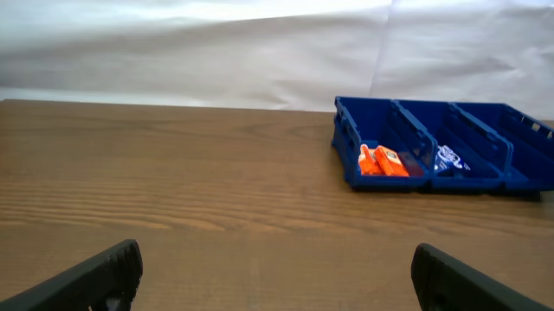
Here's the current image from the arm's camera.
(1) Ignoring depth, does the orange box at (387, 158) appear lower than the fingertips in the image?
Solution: No
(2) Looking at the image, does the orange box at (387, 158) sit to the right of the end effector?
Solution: Yes
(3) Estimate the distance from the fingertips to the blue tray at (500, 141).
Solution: 39.9 cm
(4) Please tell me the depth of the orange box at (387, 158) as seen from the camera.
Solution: 38.8 cm
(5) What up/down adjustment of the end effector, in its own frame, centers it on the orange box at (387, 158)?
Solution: Down: 10.2 cm
